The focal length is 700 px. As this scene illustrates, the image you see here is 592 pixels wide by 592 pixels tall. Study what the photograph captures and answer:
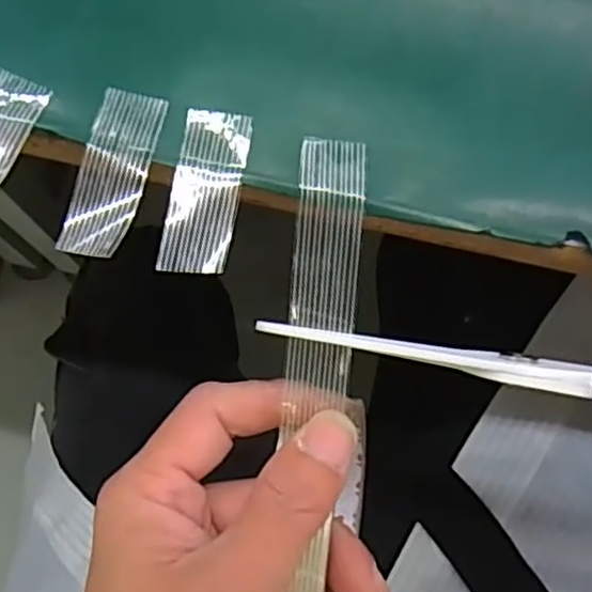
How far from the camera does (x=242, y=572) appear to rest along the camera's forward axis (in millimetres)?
186

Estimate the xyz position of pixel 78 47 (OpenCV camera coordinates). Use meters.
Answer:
(-0.070, -0.080, 0.220)

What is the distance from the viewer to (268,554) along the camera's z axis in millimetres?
189

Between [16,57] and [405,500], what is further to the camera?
[405,500]

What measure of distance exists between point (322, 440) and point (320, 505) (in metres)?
0.019

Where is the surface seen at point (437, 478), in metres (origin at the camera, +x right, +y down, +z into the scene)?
(0.074, 0.096, 0.381)

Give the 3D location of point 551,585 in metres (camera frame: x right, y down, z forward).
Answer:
(0.118, 0.135, 0.343)

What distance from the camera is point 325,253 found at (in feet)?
0.717

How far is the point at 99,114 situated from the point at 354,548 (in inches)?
5.98

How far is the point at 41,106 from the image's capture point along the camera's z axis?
21.0 cm

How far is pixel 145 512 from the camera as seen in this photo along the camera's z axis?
0.672 feet

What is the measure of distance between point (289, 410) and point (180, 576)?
6.0cm

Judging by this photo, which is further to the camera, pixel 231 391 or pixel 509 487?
pixel 509 487

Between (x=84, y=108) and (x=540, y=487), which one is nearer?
(x=84, y=108)

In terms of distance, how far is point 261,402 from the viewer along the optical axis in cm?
22.4

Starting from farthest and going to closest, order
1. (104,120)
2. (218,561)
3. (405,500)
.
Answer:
(405,500)
(104,120)
(218,561)

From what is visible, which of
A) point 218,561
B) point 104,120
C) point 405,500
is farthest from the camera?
point 405,500

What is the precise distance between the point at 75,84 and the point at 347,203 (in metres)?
0.093

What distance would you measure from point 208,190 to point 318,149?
0.119 ft

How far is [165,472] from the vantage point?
211 mm

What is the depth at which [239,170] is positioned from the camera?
214mm

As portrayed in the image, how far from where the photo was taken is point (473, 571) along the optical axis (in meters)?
0.342

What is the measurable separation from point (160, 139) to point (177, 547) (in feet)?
0.396
